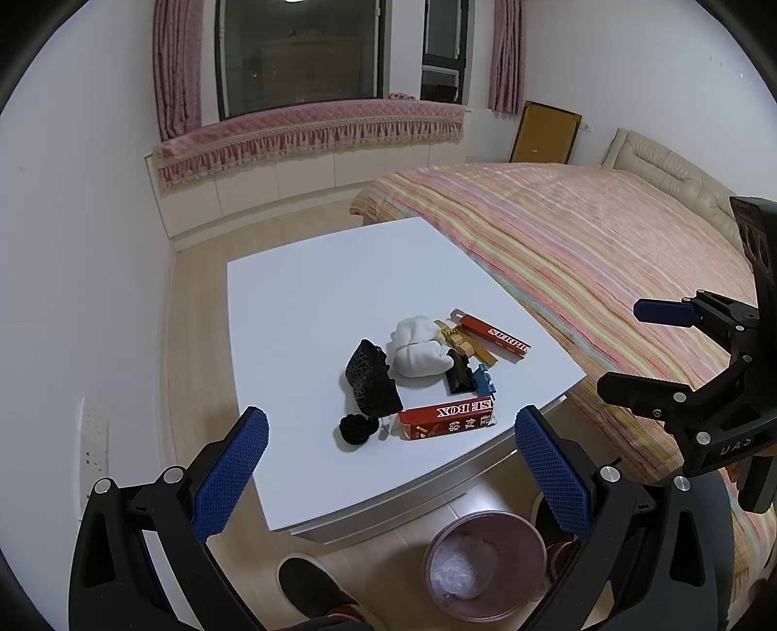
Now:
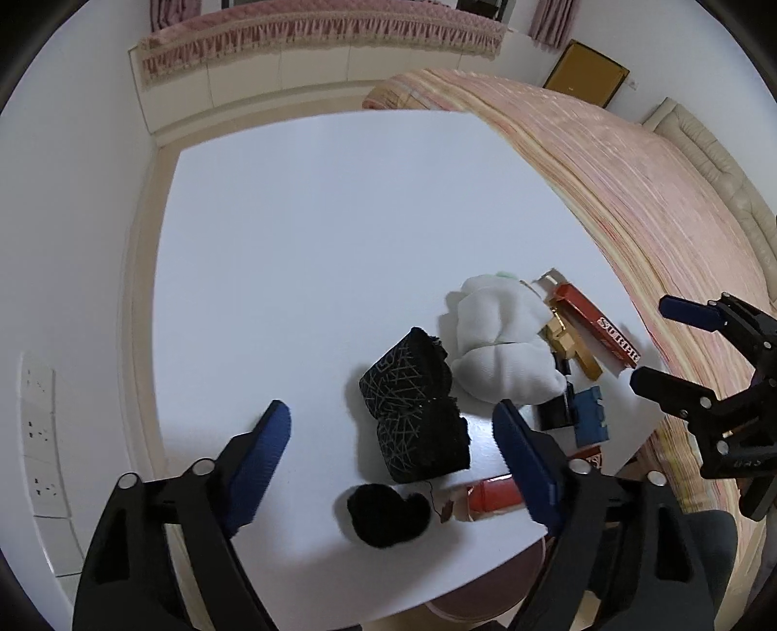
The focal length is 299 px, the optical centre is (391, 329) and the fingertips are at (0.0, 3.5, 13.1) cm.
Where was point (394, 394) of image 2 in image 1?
[356, 374]
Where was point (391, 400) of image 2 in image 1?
[356, 374]
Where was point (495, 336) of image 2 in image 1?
[408, 342]
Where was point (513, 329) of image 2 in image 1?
[415, 337]
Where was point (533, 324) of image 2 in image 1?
[428, 334]
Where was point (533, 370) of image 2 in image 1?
[425, 352]
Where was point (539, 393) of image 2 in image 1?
[431, 364]
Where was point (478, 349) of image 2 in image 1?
[400, 350]
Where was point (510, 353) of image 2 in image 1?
[412, 347]
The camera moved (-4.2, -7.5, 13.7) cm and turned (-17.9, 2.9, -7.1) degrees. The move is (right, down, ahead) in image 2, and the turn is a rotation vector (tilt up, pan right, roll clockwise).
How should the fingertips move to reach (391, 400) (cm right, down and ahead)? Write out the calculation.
Same point in image 1: (356, 374)
Lens distortion: small
Without the rotation = (356, 374) rotated by (17.9, -2.9, 7.1) degrees = (341, 274)
Disparity in y = 274 − 400 = -126 px
Pixels from centre = 274 − 329 = -55 px
Depth = (focal length × move down − pixels from centre × move ahead) / disparity = (299 × (-7.5) − (-55) × 13.7) / (-126) = (-2242.5 − (-753.5)) / (-126) = -1489 / (-126) = 11.8 cm
Right of the camera = (x − centre x) × depth / focal length = (391 − 391) × 11.8 / 299 = 0.0 cm
Down from the camera = (y − centre y) × depth / focal length = (400 − 329) × 11.8 / 299 = 2.8 cm
Offset = (right, down, depth) − fingertips = (0.0, 2.8, 11.8) − (0.0, 3.5, 13.1) = (0.0, -0.7, -1.3) cm
Is that point where the fingertips would close? yes
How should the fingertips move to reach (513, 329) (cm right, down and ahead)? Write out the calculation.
Same point in image 1: (415, 337)
Lens distortion: small
Without the rotation = (415, 337) rotated by (17.9, -2.9, 7.1) degrees = (405, 244)
Disparity in x = 405 − 513 = -108 px
Pixels from centre = 405 − 391 = 14 px
Depth = (focal length × move right − pixels from centre × move ahead) / disparity = (299 × (-4.2) − 14 × 13.7) / (-108) = (-1255.8 − 191.8) / (-108) = -1447.6 / (-108) = 13.4 cm
Right of the camera ≈ 5.8 cm
Down from the camera ≈ 0.0 cm
Offset = (right, down, depth) − fingertips = (5.8, 0.0, 13.4) − (0.0, 3.5, 13.1) = (5.8, -3.5, 0.3) cm
Is that point where the fingertips would close? no
